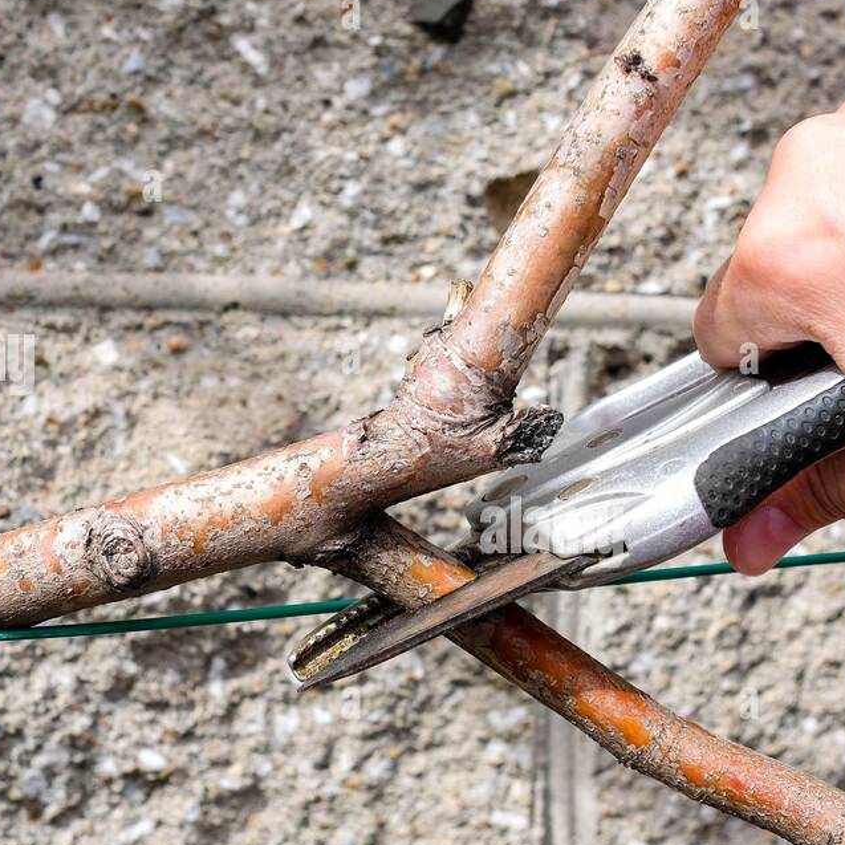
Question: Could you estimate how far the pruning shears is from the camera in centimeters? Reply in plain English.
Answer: About 43.1 cm.

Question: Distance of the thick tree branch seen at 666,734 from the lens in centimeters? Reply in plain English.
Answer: Maybe 43.1 cm.

